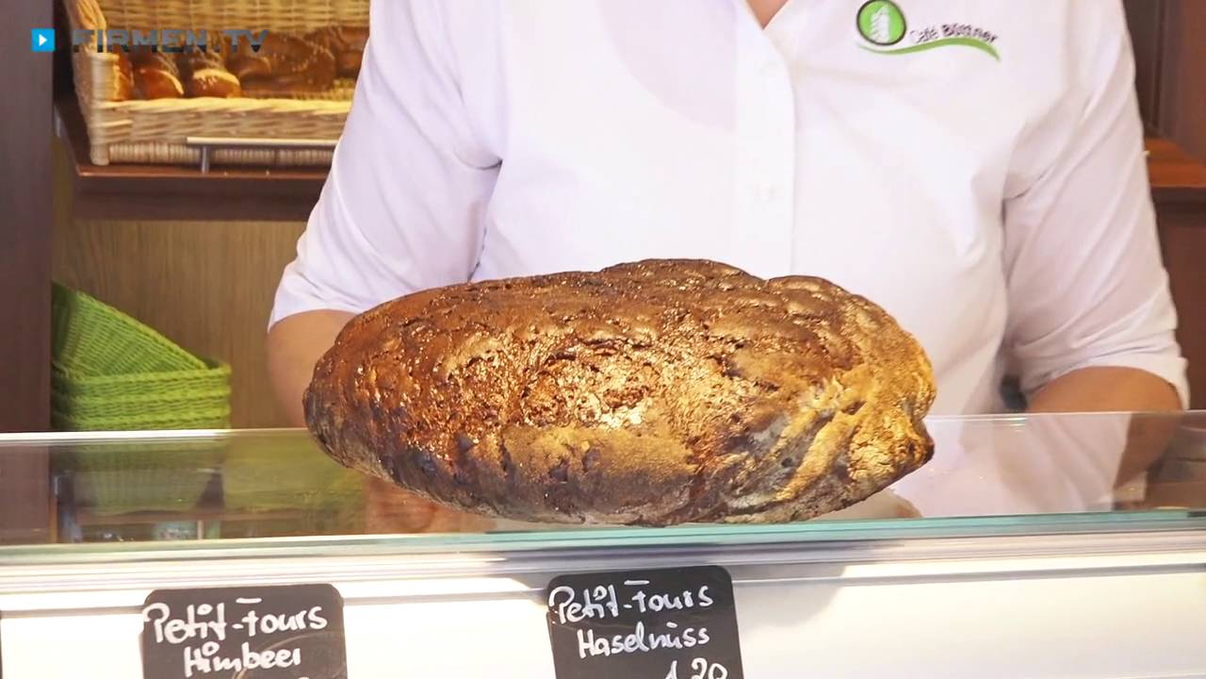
**Determine the length of the large loaf of bread.
Options: 0.35 metres | 0.95 metres | 0.58 metres | 0.21 metres**
0.35 metres

**Give me the range from the camera to the green woven basket at x=143, y=383.
Options: 2.33 metres | 1.09 metres**
2.33 metres

**Could you estimate how far the large loaf of bread is from the camera?
Options: 2.48 metres | 5.06 metres | 1.21 metres | 10.35 metres**
1.21 metres

